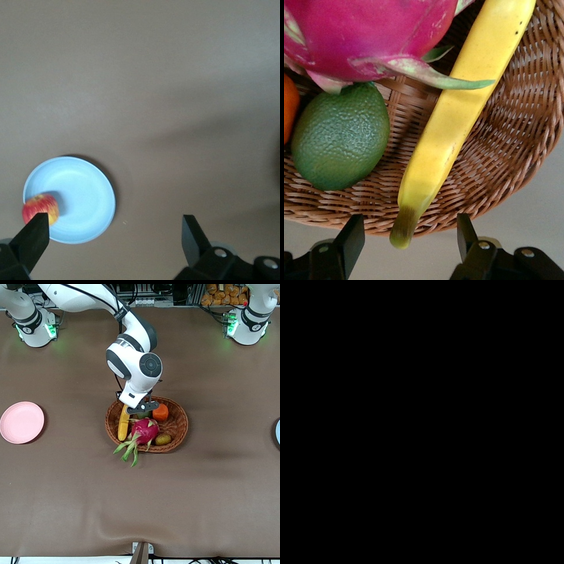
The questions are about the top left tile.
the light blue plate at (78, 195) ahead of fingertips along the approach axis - 13.3 inches.
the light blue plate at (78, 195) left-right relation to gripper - Left.
